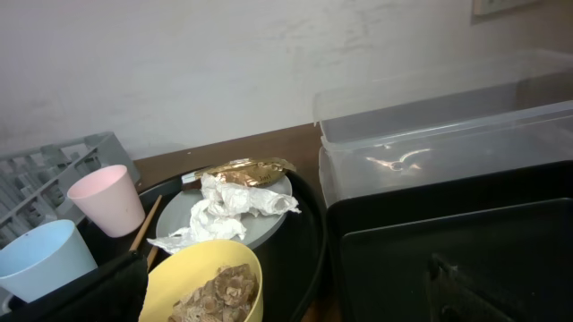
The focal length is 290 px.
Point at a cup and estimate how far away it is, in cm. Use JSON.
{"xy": [102, 193], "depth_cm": 37.2}
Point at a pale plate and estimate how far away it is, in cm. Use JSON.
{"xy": [261, 226], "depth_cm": 36.2}
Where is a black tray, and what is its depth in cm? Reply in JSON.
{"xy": [382, 249], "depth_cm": 29.8}
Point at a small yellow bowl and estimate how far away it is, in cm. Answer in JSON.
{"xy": [182, 274], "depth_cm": 28.8}
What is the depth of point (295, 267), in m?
0.301
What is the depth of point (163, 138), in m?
0.640
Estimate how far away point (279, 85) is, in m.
0.581
